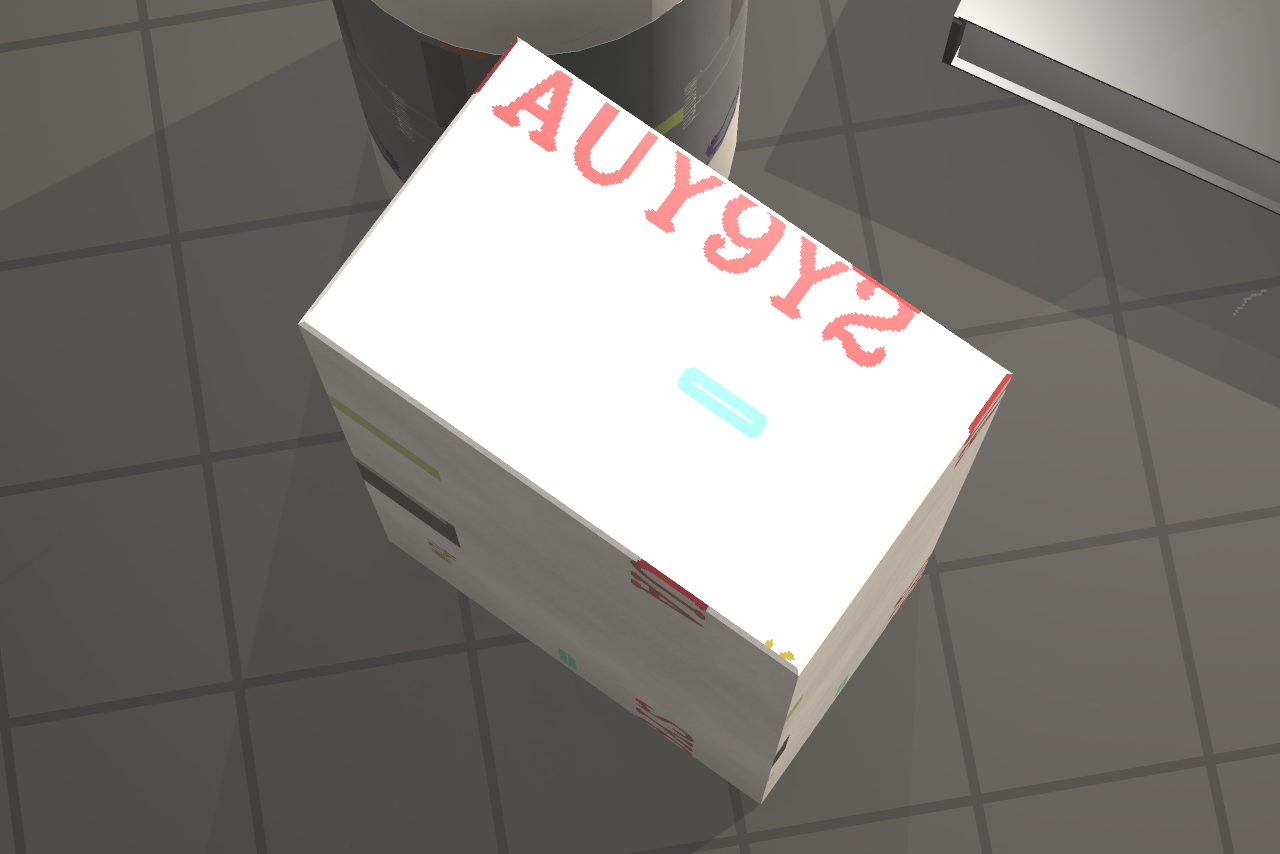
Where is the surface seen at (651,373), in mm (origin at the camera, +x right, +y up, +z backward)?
(2, 8, -487)

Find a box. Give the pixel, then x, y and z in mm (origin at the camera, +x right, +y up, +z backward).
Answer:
(646, 416), at (1, 2, -486)

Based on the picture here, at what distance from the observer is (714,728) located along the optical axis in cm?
59.0

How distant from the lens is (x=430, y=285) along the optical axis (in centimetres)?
49.0

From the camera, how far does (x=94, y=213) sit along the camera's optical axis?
675mm

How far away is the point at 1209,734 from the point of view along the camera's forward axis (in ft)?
2.13

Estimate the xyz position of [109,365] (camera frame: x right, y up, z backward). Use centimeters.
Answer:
(-10.9, 1.3, -66.8)

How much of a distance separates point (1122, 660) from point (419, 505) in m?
0.16

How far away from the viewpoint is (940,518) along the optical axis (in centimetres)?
57.1

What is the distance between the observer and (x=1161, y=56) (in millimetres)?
652

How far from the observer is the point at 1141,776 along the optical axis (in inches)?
25.54

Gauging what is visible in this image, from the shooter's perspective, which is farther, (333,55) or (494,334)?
(333,55)

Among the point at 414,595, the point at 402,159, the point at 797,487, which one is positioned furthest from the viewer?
the point at 414,595

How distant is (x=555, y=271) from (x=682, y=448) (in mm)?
33

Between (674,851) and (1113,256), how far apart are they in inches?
6.00

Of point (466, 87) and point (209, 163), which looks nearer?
point (466, 87)

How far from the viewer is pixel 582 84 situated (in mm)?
497

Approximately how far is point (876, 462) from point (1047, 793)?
0.18 meters
